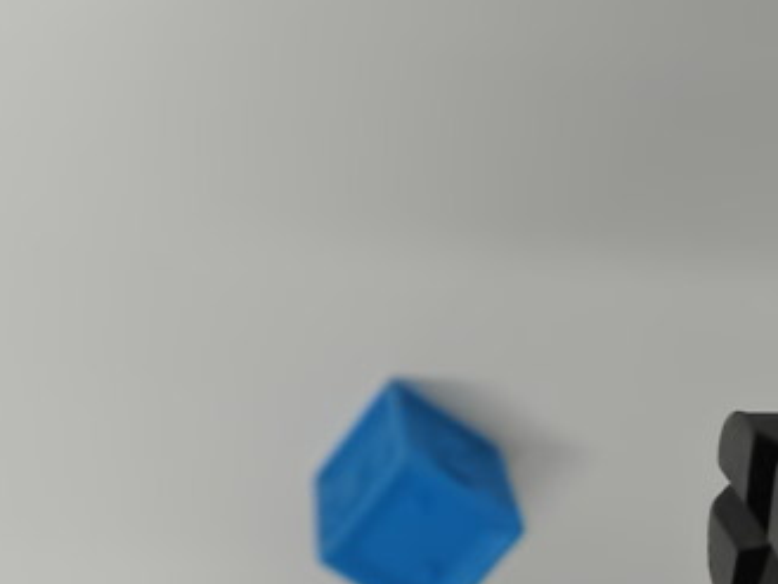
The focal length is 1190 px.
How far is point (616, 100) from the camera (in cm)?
43.3
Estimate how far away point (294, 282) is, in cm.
45.5
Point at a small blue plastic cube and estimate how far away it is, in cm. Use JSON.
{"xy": [419, 514], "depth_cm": 42.7}
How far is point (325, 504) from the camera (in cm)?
45.6
